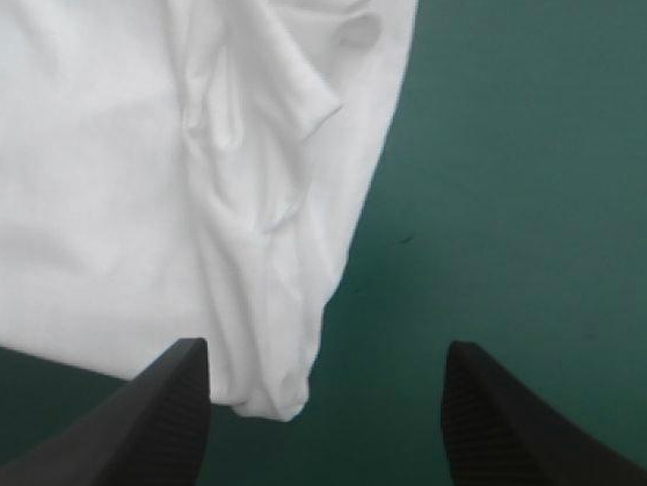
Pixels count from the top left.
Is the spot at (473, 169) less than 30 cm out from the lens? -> yep
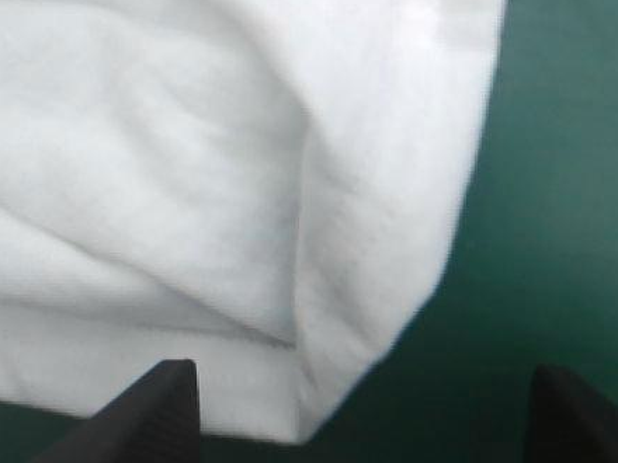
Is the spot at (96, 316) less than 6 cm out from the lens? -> nope
